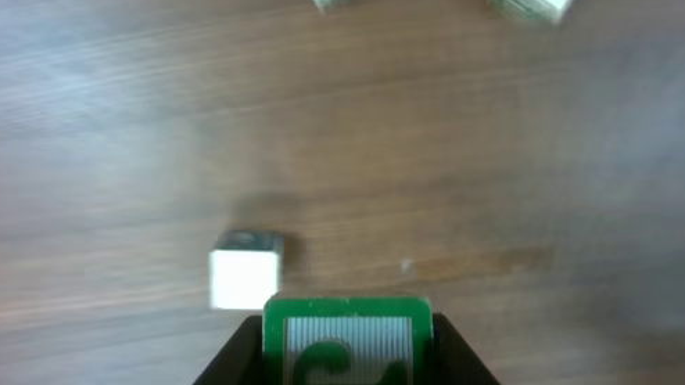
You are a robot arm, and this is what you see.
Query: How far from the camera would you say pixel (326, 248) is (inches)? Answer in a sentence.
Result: The depth of pixel (326, 248) is 10.2 inches.
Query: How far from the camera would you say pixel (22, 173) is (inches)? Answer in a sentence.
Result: The depth of pixel (22, 173) is 9.5 inches.
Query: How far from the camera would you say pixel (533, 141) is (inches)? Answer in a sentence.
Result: The depth of pixel (533, 141) is 9.9 inches.
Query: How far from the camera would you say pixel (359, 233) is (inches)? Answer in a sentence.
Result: The depth of pixel (359, 233) is 10.2 inches.
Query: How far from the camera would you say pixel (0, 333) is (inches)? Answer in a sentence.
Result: The depth of pixel (0, 333) is 10.3 inches.
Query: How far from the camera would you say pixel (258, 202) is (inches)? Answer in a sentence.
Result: The depth of pixel (258, 202) is 9.9 inches.
